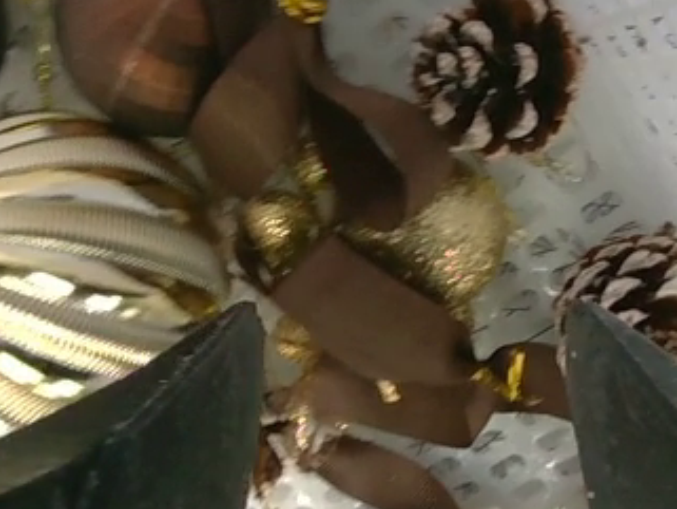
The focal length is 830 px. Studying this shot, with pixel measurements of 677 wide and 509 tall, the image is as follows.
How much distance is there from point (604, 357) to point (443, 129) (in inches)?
2.65

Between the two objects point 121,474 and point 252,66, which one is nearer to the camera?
point 121,474

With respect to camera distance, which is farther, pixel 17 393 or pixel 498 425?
pixel 498 425

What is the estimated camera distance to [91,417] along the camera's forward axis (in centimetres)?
9.6

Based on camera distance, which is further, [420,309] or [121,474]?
[420,309]

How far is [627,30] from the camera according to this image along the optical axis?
5.84 inches

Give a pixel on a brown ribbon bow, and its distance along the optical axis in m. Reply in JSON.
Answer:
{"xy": [349, 307], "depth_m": 0.178}

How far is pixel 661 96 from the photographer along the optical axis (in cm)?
15.7

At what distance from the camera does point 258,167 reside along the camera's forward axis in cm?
17.0

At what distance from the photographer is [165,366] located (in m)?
0.113

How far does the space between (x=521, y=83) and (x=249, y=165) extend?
5.8 centimetres

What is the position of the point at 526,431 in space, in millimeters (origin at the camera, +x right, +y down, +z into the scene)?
(51, 48, 223)

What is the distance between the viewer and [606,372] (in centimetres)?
11.2

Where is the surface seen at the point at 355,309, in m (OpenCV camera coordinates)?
(0.004, 0.012, 0.177)

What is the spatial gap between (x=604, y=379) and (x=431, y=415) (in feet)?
0.322

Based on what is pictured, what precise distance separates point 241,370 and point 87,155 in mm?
66

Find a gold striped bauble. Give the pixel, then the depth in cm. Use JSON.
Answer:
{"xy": [32, 275], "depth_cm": 16.3}

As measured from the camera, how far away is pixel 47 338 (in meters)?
0.166

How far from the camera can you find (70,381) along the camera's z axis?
0.561 feet
